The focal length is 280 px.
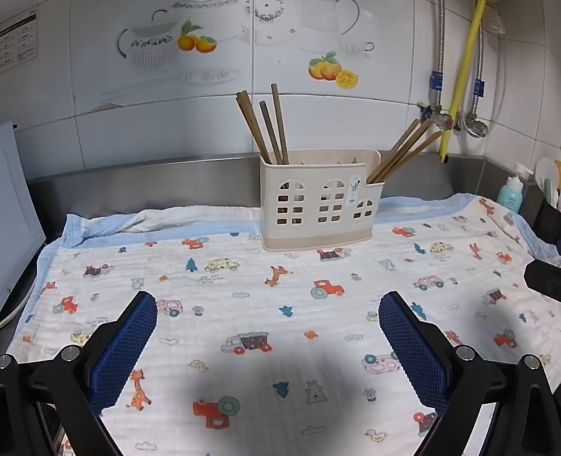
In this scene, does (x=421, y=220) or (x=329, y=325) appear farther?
(x=421, y=220)

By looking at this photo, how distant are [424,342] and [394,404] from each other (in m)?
0.221

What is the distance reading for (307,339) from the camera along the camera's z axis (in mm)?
297

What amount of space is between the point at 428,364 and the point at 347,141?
20.13 inches

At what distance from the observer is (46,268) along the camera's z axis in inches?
13.26

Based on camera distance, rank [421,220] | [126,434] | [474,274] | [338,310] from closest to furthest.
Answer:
1. [126,434]
2. [338,310]
3. [474,274]
4. [421,220]

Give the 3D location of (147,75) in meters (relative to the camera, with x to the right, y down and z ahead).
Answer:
(-0.220, -0.253, 0.372)

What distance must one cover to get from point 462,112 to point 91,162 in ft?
2.629

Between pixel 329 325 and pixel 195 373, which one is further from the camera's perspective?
pixel 329 325

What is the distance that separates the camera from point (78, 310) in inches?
11.42

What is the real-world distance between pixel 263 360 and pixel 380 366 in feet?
0.420

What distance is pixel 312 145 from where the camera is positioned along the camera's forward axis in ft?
1.673

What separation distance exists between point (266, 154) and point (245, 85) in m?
0.149

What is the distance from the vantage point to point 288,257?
16.56 inches

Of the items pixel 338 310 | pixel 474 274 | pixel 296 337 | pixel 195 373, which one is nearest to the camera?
pixel 195 373

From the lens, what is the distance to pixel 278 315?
32.4cm

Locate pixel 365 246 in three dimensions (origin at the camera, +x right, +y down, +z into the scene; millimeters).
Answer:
(143, 32, 450)

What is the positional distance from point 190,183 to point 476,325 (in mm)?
510

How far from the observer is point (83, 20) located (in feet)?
0.907

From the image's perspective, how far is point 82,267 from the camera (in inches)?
14.10

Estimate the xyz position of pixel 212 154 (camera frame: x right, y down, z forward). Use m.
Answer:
(-0.122, -0.133, 0.476)

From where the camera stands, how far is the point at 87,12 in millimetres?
271
